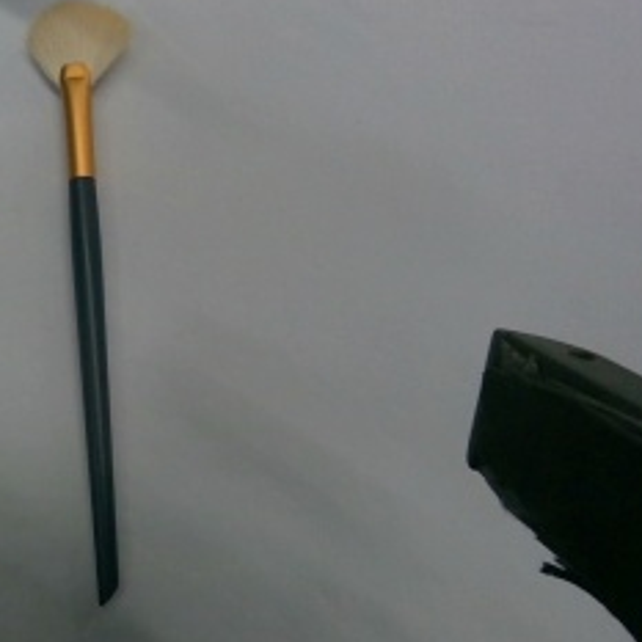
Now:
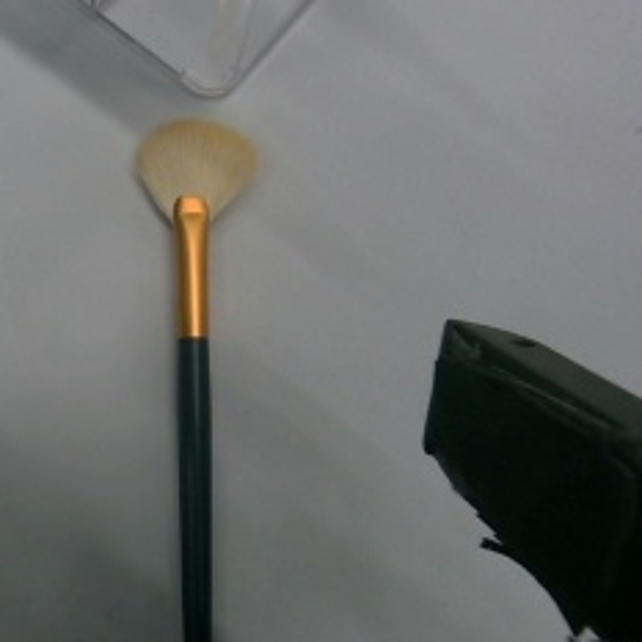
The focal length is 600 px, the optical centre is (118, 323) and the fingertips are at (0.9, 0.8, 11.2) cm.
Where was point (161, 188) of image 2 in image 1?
[49, 60]
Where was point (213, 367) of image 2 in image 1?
[101, 206]
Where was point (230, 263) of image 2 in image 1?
[114, 121]
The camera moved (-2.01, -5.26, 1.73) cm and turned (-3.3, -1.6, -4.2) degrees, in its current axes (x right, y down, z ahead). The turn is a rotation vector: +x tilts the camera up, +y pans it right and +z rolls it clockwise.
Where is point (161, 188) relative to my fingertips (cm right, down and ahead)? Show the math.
Match in image 1: (49, 60)
Lens distortion: small
Without the rotation = (49, 60) rotated by (3.3, 1.6, 4.2) degrees = (85, 15)
Disparity in y = 15 - 188 = -173 px
Pixels from centre = 15 - 323 = -308 px
Depth = (focal length * move down - pixels from centre * move ahead) / disparity = (600 * (-5.26) - (-308) * 1.73) / (-173) = (-3156 - (-532.84)) / (-173) = -2623.16 / (-173) = 15.2 cm
Right of the camera = (x - centre x) * depth / focal length = (161 - 118) * 15.2 / 600 = 1.1 cm
Down from the camera = (y - centre y) * depth / focal length = (188 - 323) * 15.2 / 600 = -3.4 cm
From the fingertips = (right, down, depth) - fingertips = (1.1, -3.4, 15.2) - (0.9, 0.8, 11.2) = (0.2, -4.2, 4.0) cm
Would the fingertips close on that exact spot? no
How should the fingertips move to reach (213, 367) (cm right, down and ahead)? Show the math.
Match in image 1: (101, 206)
Lens distortion: small
Without the rotation = (101, 206) rotated by (3.3, 1.6, 4.2) degrees = (128, 169)
Disparity in y = 169 - 367 = -198 px
Pixels from centre = 169 - 323 = -154 px
Depth = (focal length * move down - pixels from centre * move ahead) / disparity = (600 * (-5.26) - (-154) * 1.73) / (-198) = (-3156 - (-266.42)) / (-198) = -2889.58 / (-198) = 14.6 cm
Right of the camera = (x - centre x) * depth / focal length = (213 - 118) * 14.6 / 600 = 2.3 cm
Down from the camera = (y - centre y) * depth / focal length = (367 - 323) * 14.6 / 600 = 1.1 cm
From the fingertips = (right, down, depth) - fingertips = (2.3, 1.1, 14.6) - (0.9, 0.8, 11.2) = (1.4, 0.3, 3.4) cm
Would the fingertips close on that exact spot? no
